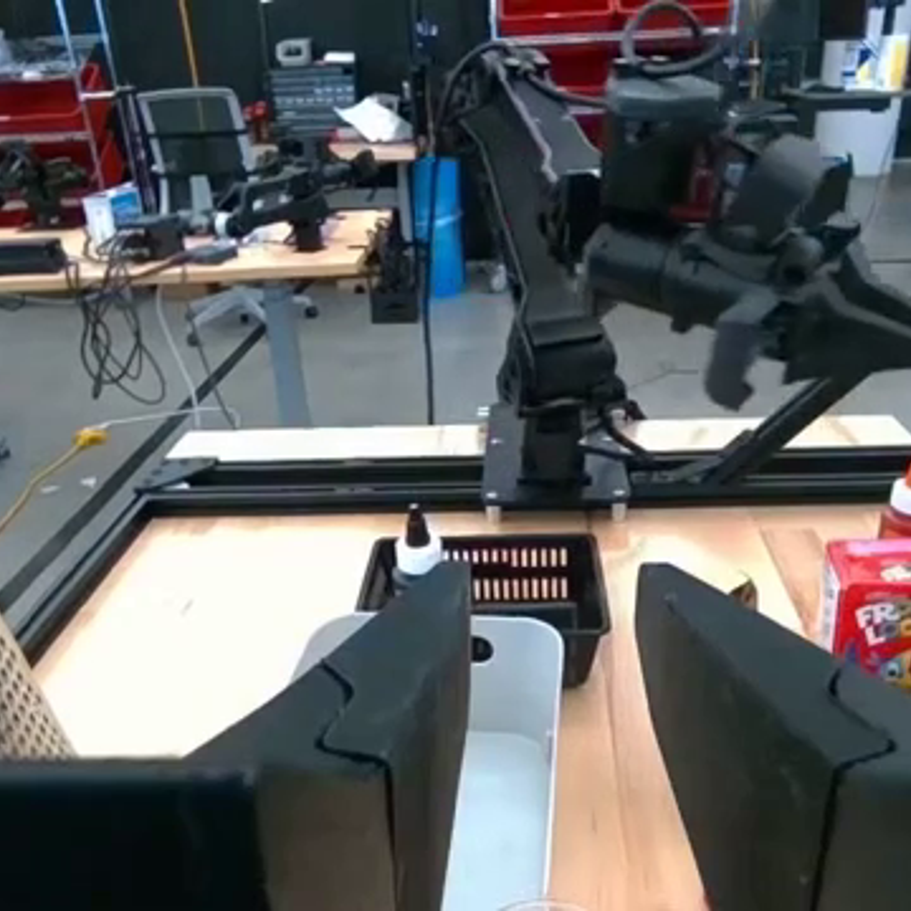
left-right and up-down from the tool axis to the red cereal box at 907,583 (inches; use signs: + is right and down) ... (+7.1, +4.8)
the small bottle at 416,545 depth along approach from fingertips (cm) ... 34.6
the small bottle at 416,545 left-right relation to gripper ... left
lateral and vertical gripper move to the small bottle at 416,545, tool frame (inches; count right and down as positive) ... (-2.0, +6.2)
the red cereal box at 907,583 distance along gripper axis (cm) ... 23.3
